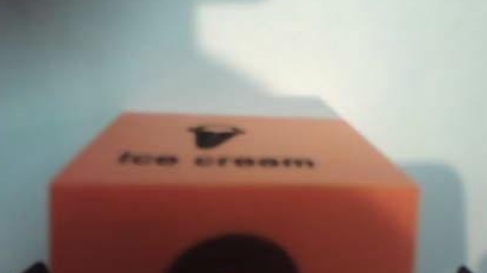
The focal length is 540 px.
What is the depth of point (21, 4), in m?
0.112
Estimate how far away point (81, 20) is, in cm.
11.4
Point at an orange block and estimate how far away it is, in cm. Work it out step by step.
Location: (212, 234)
Opposite edges: (52, 233), (416, 233)
Apparent size = 416 - 52 = 364 px
True size ≈ 4.8 cm
Depth = focal length * true size / apparent size = 540 * 4.8 / 364 = 7.1 cm
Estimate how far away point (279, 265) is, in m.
0.073
